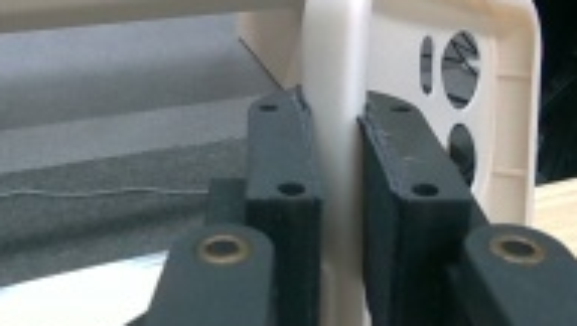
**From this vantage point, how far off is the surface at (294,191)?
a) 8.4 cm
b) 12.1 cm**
a

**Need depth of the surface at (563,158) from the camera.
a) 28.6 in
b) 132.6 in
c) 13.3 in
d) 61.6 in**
d

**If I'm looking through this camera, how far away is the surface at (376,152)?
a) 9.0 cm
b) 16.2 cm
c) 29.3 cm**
a

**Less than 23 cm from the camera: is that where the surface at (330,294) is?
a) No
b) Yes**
b

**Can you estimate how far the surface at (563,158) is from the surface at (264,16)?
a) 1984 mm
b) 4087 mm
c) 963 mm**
c

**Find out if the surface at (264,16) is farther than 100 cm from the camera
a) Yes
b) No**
a

